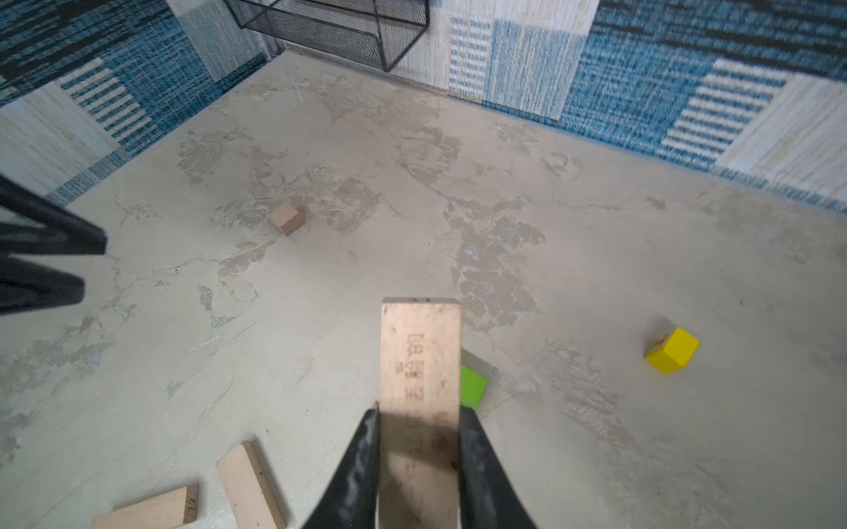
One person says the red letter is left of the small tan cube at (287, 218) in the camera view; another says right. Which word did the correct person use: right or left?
Right

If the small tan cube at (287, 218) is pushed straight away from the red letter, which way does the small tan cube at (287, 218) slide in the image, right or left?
Left

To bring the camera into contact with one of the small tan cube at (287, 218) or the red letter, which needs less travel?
The red letter

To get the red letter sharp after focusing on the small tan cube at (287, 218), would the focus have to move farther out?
No

